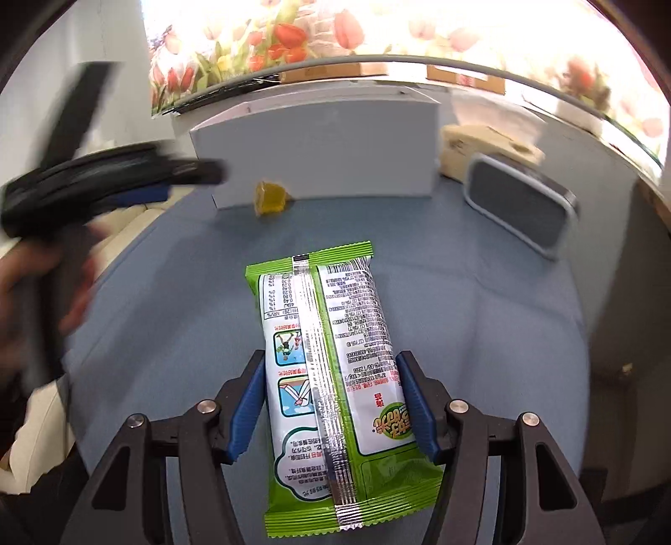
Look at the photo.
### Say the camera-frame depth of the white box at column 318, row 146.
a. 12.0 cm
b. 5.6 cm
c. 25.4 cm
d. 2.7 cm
c.

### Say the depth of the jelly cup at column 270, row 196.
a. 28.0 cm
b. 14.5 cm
a.

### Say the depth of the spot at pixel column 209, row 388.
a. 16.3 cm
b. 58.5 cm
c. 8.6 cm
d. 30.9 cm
a.

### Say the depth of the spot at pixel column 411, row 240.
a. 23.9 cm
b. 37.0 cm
a.

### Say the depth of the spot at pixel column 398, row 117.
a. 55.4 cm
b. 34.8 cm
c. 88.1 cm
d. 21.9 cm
d.

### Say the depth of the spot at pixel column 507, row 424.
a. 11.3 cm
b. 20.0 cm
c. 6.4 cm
c.

